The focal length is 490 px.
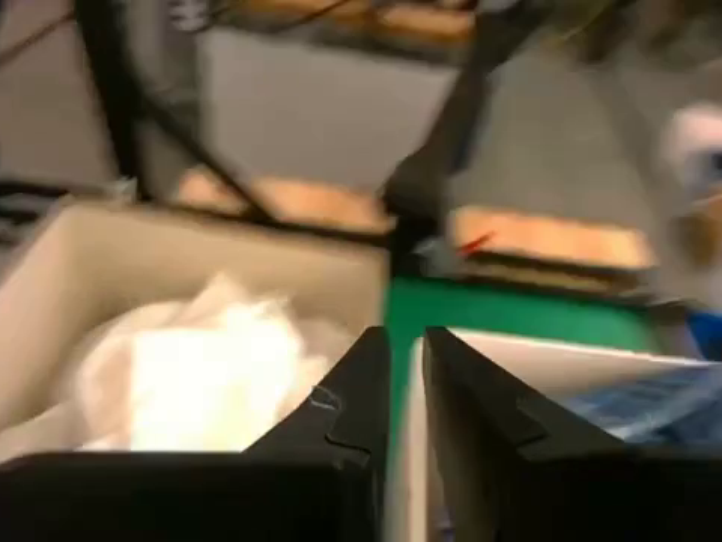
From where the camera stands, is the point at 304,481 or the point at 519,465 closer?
the point at 304,481

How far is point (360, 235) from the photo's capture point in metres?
0.396

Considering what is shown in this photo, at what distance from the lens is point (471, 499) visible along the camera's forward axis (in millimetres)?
74

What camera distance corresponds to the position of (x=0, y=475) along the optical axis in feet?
0.112

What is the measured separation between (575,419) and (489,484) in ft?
0.048

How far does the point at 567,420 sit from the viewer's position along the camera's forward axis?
6.4cm

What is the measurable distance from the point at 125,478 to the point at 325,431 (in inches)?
1.17

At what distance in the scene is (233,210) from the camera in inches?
16.31

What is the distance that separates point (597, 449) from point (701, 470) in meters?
0.022

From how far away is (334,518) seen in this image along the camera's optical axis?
0.036 m

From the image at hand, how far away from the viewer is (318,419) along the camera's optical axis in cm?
6.4

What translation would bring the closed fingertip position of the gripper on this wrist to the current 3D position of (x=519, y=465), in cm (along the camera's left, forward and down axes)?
(-0.6, -5.2, 0.4)

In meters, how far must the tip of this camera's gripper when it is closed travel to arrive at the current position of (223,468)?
0.078

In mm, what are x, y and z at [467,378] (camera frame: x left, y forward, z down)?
(-17, 78, 17)

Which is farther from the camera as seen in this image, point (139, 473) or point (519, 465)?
point (519, 465)

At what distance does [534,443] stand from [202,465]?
40 mm

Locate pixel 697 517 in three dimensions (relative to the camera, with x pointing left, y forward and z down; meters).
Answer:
(-0.026, 0.036, 0.019)

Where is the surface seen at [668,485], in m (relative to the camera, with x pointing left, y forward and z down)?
(-0.023, 0.035, 0.016)

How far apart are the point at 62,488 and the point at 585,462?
0.043m

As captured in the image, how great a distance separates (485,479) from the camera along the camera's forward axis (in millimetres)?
68

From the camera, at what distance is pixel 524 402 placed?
0.226ft

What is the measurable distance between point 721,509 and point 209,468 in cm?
3.8
